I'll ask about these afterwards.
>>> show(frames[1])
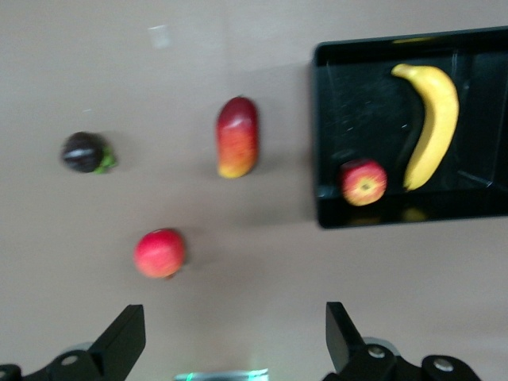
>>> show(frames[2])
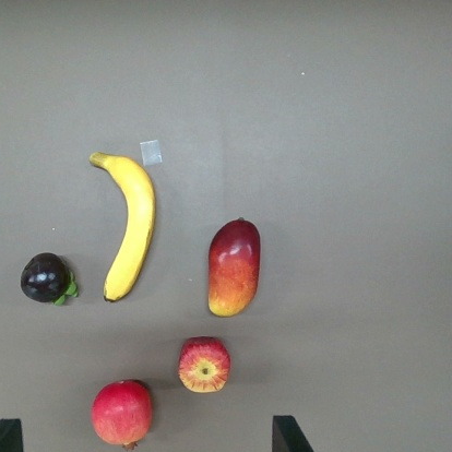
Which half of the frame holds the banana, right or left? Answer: Left
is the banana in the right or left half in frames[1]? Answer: Right
